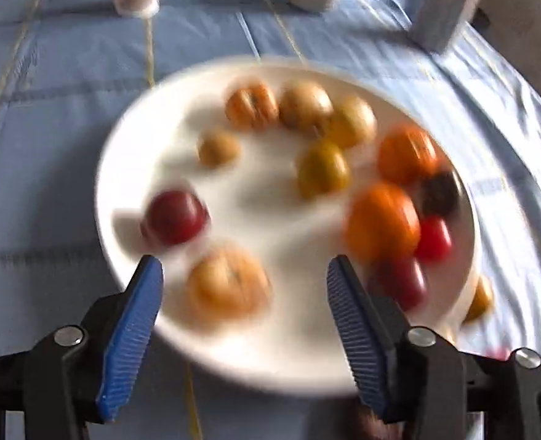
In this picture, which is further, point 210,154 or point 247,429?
point 210,154

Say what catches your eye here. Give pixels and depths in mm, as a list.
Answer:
- white plate [151, 158]: 246 mm
- tan fruit [227, 285]: 183 mm

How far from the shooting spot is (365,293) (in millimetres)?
100

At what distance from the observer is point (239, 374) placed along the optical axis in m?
0.17

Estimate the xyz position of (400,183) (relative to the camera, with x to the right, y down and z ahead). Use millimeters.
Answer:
(96, -25, 267)

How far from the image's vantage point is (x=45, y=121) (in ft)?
0.89

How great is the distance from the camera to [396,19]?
470mm

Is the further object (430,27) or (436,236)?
(430,27)

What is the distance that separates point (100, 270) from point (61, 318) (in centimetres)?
4.0

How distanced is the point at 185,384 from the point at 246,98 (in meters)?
0.20

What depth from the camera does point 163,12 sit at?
1.271 feet

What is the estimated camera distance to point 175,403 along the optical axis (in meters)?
0.19

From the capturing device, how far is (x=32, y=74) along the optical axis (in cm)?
29.8

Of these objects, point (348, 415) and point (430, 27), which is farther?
point (430, 27)

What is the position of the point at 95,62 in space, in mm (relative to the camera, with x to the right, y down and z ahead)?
(-172, -151, 319)

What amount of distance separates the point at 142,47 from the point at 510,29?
1.62 meters

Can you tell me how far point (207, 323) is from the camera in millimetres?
186

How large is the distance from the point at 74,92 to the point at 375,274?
289 millimetres
